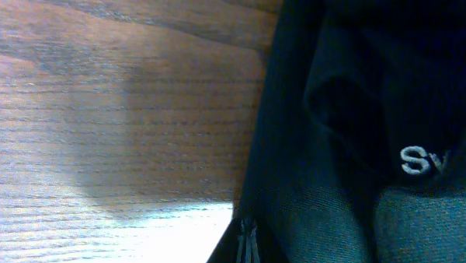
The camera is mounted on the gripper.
fingertip distance (the black garment seen at <365, 201>):
0.063 m
